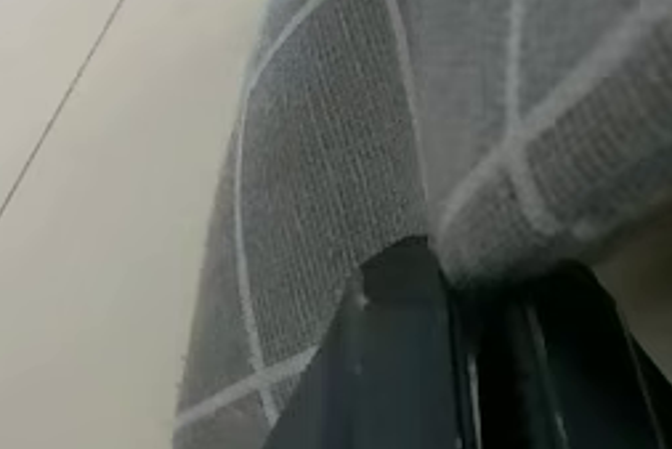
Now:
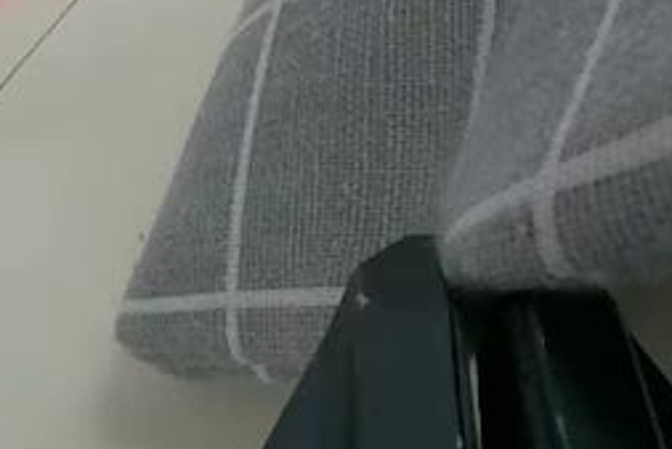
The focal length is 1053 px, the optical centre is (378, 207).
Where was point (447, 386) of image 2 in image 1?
on the gripper
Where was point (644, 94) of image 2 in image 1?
moved
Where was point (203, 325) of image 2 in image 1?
moved
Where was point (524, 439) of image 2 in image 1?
on the gripper
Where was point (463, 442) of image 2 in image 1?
on the gripper
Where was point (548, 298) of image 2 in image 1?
on the gripper
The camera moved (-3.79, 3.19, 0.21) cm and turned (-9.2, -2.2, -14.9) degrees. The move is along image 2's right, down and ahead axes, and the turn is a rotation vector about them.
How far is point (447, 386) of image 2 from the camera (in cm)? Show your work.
Same point in image 1: it moves with the camera, so can't triangulate
Depth by eye ≈ 6.6 cm
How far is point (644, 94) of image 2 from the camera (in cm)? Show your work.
Same point in image 1: it moved, so can't triangulate
Depth by eye ≈ 6.4 cm
